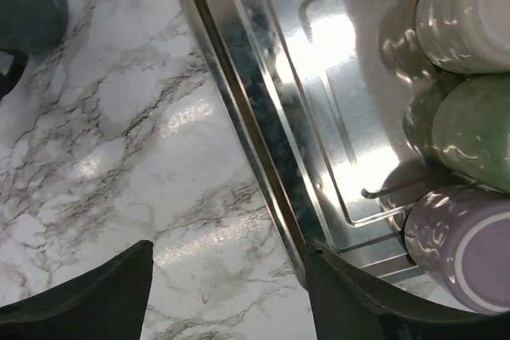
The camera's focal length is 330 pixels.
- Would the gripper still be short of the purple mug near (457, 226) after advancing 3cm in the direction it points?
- yes
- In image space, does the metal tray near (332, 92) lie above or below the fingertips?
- above
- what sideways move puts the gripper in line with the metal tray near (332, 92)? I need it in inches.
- 3.4in to the right
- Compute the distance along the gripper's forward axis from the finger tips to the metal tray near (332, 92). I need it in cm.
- 17.4cm
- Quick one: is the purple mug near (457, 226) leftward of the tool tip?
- no
